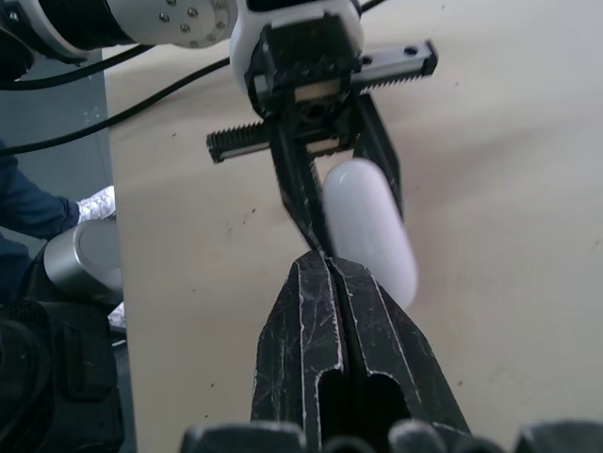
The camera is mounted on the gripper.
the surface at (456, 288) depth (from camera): 187 mm.
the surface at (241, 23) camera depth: 148 mm.
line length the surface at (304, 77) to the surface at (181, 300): 139 mm.
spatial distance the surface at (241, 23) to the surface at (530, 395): 202 mm.
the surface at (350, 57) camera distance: 134 mm.
